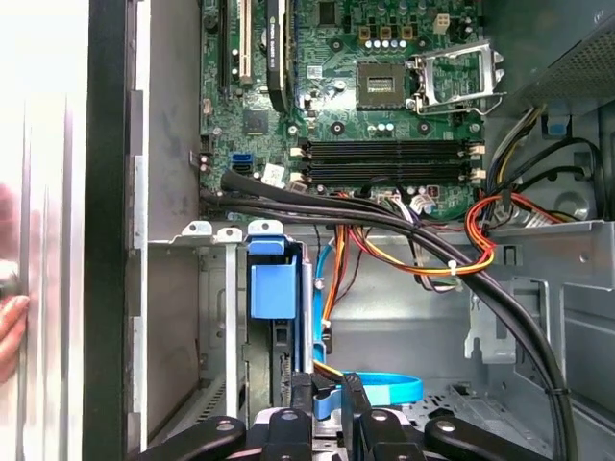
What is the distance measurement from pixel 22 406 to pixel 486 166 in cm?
47.5

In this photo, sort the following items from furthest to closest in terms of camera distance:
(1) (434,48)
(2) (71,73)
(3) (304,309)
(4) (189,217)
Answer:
(2) (71,73)
(1) (434,48)
(4) (189,217)
(3) (304,309)

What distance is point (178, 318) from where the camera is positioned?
28.3cm

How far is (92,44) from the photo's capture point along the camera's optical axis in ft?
0.581

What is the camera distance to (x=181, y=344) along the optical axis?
28.5cm

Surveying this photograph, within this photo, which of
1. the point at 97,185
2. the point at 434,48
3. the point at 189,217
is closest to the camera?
the point at 97,185

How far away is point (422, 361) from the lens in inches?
13.32

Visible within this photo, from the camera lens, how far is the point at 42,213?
1.156ft

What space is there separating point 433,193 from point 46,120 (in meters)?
0.361

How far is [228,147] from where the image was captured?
0.333 metres

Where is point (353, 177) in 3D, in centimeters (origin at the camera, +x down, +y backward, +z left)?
(-4.9, -32.1, -3.8)

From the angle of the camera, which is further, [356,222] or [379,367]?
[379,367]

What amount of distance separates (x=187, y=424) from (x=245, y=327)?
0.284ft

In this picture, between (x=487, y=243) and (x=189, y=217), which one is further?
(x=189, y=217)

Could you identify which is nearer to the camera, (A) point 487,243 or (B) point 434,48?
(A) point 487,243

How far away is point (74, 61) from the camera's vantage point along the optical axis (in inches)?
14.01

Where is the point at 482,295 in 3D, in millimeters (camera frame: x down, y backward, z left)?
(39, -242, -112)

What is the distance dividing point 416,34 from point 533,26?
9.9 centimetres

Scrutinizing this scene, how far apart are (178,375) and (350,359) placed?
0.148 meters

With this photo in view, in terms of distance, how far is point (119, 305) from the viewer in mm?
172

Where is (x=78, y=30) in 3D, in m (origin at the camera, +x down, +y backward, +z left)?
(-0.196, -0.360, 0.220)

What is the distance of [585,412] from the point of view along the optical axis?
206 mm

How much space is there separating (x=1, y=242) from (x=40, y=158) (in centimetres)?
8.7
